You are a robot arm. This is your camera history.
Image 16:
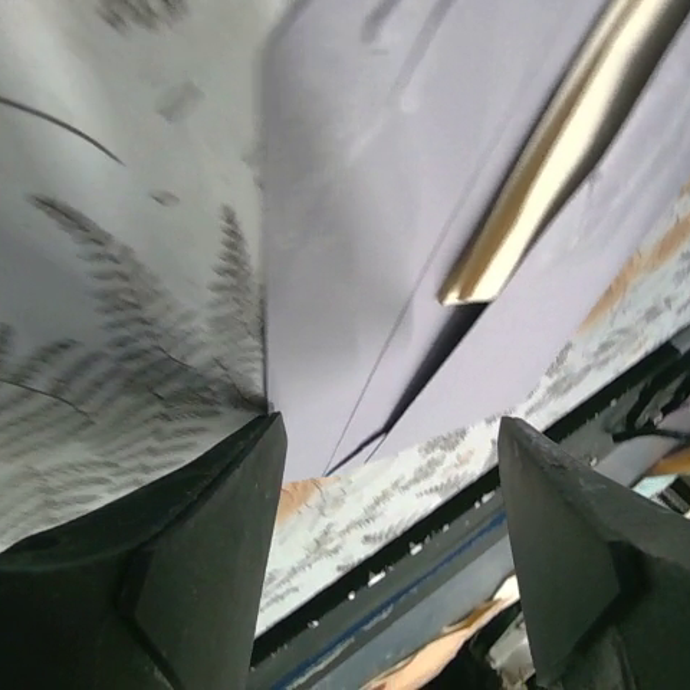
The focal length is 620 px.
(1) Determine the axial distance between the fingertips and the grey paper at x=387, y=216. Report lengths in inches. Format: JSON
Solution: {"answer_in": 0.8}
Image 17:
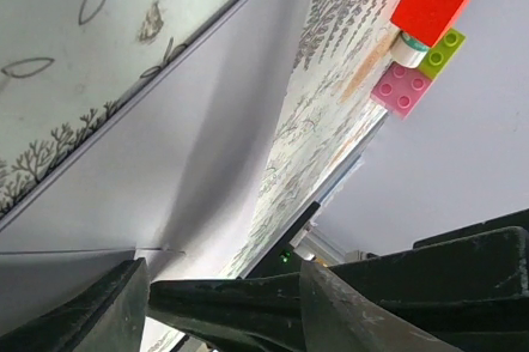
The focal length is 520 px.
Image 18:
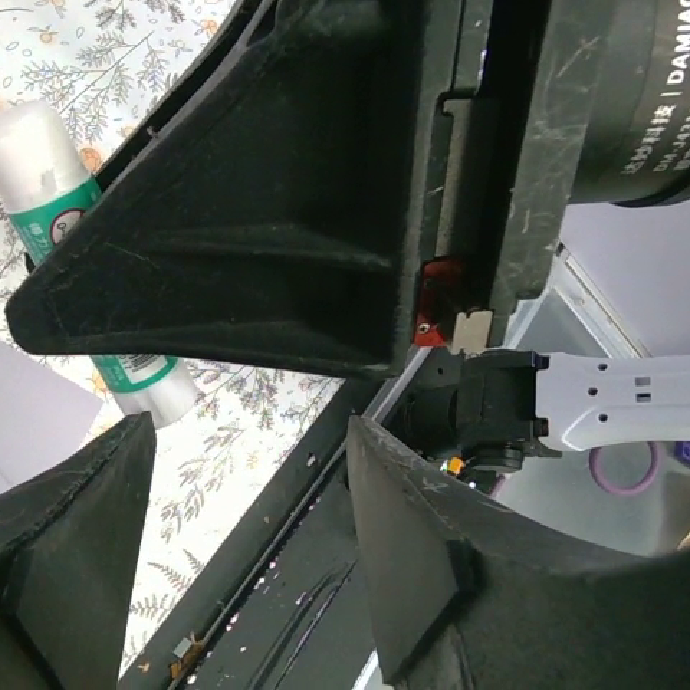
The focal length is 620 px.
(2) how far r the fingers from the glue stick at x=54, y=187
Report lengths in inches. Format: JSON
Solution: {"answer_in": 2.7}
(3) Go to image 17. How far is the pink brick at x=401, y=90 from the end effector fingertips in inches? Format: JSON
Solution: {"answer_in": 11.2}
